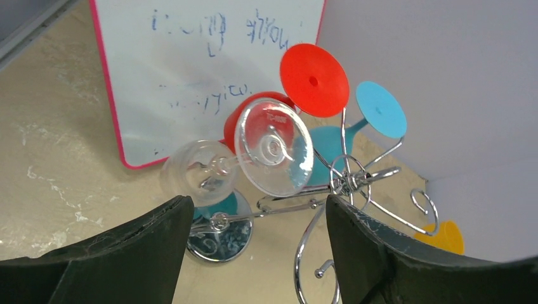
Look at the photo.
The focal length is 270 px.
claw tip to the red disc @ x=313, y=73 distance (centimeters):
15.2
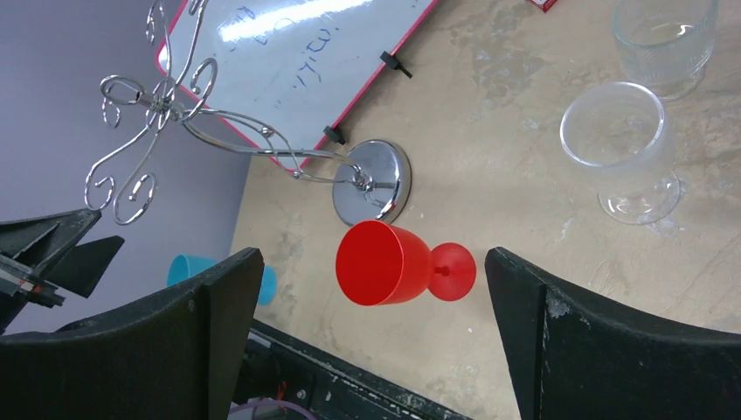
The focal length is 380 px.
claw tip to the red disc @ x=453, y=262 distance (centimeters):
35.0
